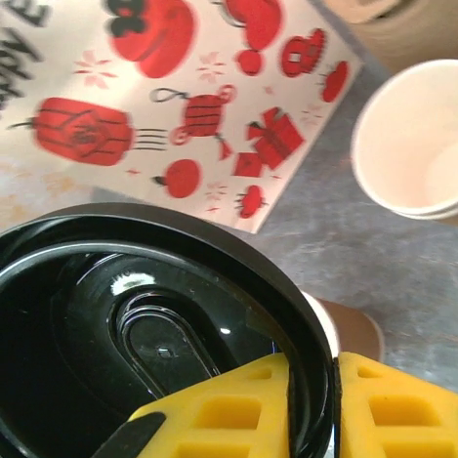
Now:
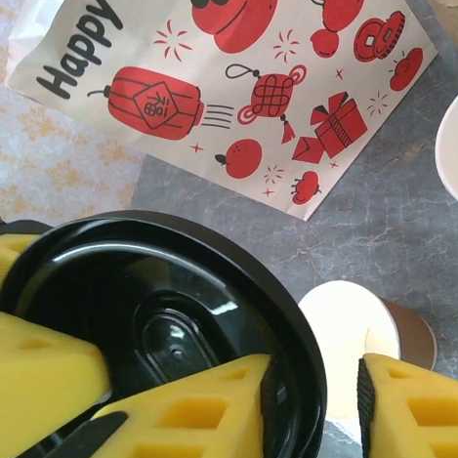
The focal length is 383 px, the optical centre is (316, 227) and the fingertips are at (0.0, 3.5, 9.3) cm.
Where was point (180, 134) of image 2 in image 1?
[113, 159]
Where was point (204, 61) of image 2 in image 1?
[129, 87]
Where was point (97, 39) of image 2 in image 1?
[17, 73]
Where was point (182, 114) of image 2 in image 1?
[113, 140]
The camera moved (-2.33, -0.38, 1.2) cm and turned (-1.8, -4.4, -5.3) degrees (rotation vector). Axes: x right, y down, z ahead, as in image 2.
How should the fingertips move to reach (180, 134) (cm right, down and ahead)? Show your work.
In image 1: (113, 159)
Lens distortion: small
Without the rotation = (113, 159) rotated by (1.8, 4.4, 5.3) degrees = (155, 133)
Disparity in x = 155 − 180 = -25 px
Pixels from centre = 155 − 316 = -161 px
Depth = (focal length × move right − pixels from centre × move ahead) ÷ disparity = (383 × (-2.33) − (-161) × 1.2) ÷ (-25) = (-892.39 − (-193.2)) ÷ (-25) = -699.19 ÷ (-25) = 28.0 cm
Right of the camera = (x − centre x) × depth ÷ focal length = (180 − 316) × 28.0 ÷ 383 = -9.9 cm
Down from the camera = (y − centre y) × depth ÷ focal length = (134 − 227) × 28.0 ÷ 383 = -6.8 cm
From the fingertips = (right, down, depth) − fingertips = (-9.9, -6.8, 28.0) − (0.0, 3.5, 9.3) = (-9.9, -10.3, 18.7) cm
Between the fingers? no
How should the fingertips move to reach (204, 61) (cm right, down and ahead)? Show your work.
In image 1: (129, 87)
Lens distortion: small
Without the rotation = (129, 87) rotated by (1.8, 4.4, 5.3) degrees = (176, 63)
Disparity in x = 176 − 204 = -28 px
Pixels from centre = 176 − 316 = -140 px
Depth = (focal length × move right − pixels from centre × move ahead) ÷ disparity = (383 × (-2.33) − (-140) × 1.2) ÷ (-28) = (-892.39 − (-168)) ÷ (-28) = -724.39 ÷ (-28) = 25.9 cm
Right of the camera = (x − centre x) × depth ÷ focal length = (204 − 316) × 25.9 ÷ 383 = -7.6 cm
Down from the camera = (y − centre y) × depth ÷ focal length = (61 − 227) × 25.9 ÷ 383 = -11.2 cm
From the fingertips = (right, down, depth) − fingertips = (-7.6, -11.2, 25.9) − (0.0, 3.5, 9.3) = (-7.6, -14.7, 16.6) cm
Between the fingers? no
